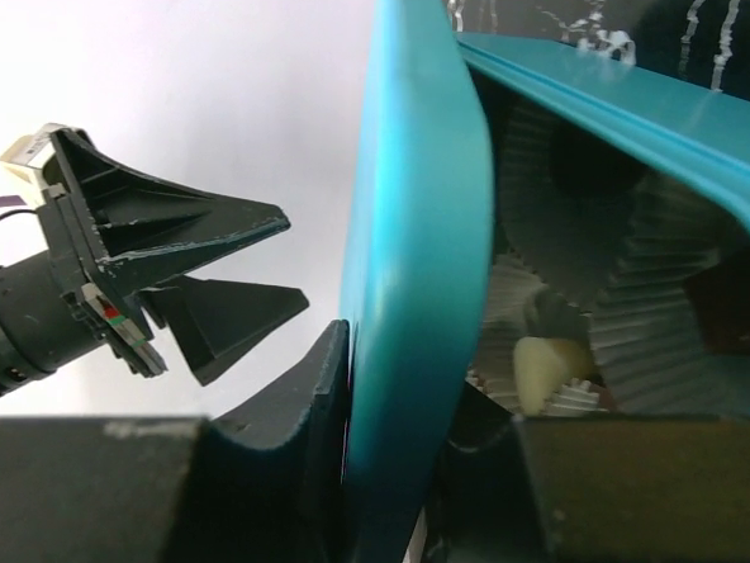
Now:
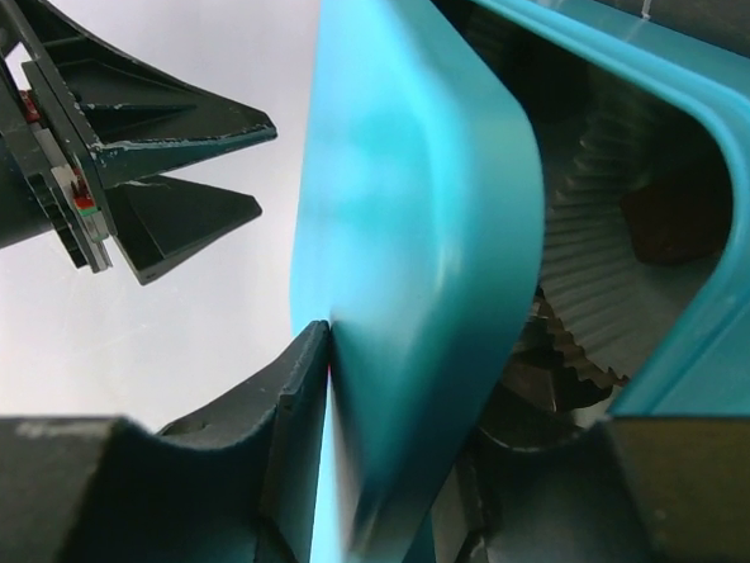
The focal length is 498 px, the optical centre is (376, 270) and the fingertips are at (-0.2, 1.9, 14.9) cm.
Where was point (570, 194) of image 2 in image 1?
[625, 276]
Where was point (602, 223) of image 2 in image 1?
[665, 306]
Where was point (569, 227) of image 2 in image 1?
[627, 311]
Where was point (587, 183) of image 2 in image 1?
[643, 264]
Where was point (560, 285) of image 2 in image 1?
[623, 374]
